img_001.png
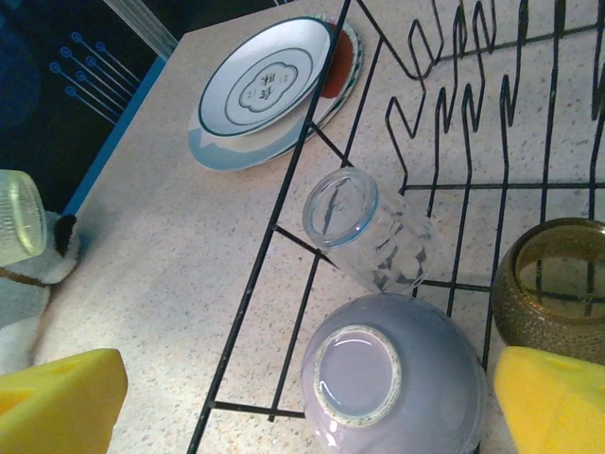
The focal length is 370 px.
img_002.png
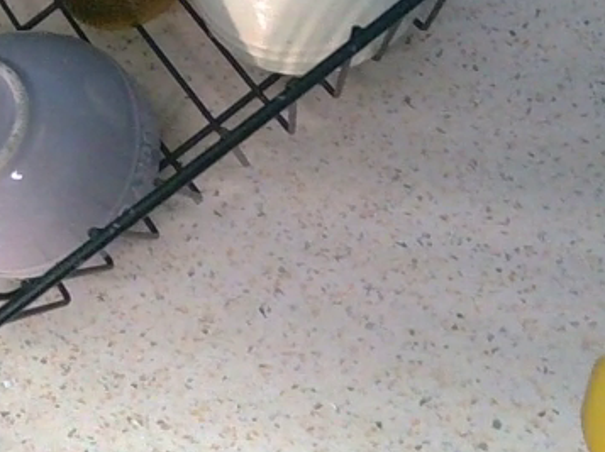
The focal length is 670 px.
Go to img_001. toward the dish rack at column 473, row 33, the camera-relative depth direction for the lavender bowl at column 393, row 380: farther
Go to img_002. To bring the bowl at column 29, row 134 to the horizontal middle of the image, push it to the right.
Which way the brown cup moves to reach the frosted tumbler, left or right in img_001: left.
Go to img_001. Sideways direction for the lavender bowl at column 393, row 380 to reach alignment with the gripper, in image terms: left.
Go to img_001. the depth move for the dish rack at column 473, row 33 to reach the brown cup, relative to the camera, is closer
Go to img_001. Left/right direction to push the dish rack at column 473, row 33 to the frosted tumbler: left.
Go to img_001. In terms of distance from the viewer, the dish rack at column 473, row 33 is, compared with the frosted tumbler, farther.
